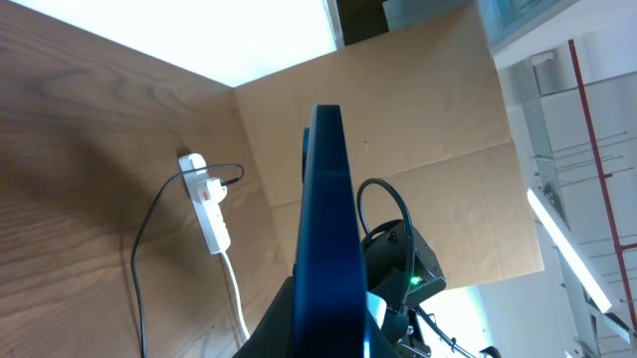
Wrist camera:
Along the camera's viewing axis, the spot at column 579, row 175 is 9 ft out.
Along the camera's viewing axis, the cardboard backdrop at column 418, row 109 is 3 ft out.
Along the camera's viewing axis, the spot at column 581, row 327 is 11 ft out.
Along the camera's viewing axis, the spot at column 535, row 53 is 9 ft out.
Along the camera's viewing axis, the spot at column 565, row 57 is 9 ft out.
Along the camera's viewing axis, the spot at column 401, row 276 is 1 ft out.
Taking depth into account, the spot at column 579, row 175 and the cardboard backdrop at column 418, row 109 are 9 ft apart.
